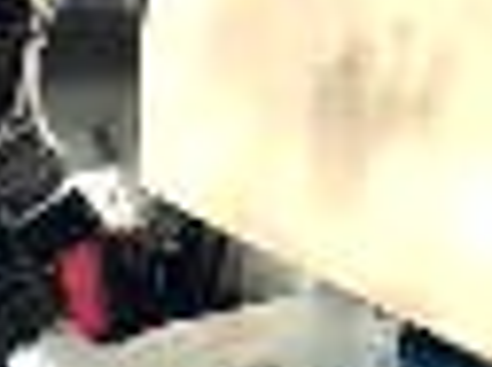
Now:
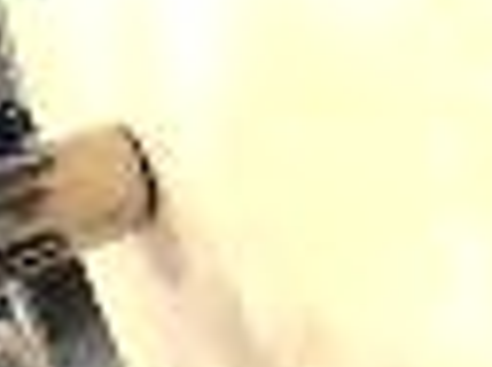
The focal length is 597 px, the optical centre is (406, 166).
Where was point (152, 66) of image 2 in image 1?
out of view
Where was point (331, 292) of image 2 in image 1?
out of view
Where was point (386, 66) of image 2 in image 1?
out of view
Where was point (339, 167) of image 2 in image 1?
out of view
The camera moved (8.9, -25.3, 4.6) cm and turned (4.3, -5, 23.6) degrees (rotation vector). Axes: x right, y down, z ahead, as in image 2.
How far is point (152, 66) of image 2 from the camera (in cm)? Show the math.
Match in image 1: out of view, so can't triangulate
Depth ≈ 44.5 cm
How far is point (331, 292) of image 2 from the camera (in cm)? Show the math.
Match in image 1: out of view, so can't triangulate
Depth ≈ 36.1 cm
